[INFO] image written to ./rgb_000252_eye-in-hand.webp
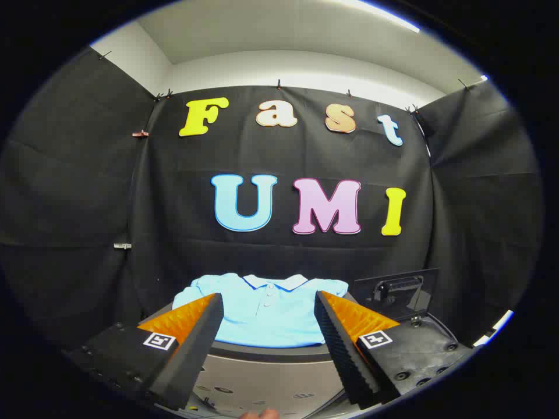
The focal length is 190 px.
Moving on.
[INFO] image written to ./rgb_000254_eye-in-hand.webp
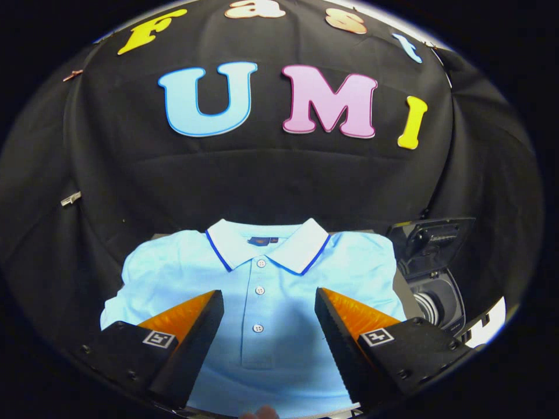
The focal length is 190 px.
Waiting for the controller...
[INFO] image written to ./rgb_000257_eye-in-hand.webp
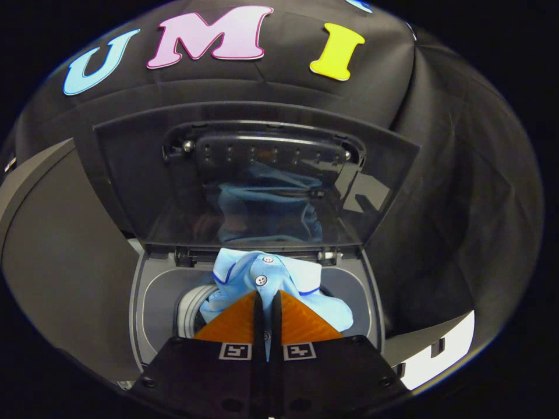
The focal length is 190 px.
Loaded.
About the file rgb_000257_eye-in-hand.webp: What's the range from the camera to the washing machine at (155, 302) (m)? about 0.212m
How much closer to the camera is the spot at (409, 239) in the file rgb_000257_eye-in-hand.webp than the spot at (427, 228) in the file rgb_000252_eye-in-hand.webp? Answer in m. 0.307m
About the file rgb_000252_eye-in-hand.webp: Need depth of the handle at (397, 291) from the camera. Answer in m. about 0.465m
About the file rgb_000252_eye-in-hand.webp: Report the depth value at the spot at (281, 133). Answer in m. about 0.961m
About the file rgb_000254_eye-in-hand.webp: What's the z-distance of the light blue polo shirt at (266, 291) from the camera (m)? about 0.173m
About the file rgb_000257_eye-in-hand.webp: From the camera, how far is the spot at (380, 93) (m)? about 0.512m
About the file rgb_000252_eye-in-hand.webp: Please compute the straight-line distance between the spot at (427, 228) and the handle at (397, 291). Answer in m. about 0.775m
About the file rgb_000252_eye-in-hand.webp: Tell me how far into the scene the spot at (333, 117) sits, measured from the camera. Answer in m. about 0.992m
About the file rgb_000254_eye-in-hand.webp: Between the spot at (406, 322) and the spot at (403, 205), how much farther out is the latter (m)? about 0.798m
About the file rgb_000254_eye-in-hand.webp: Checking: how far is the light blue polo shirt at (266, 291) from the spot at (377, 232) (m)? about 0.946m
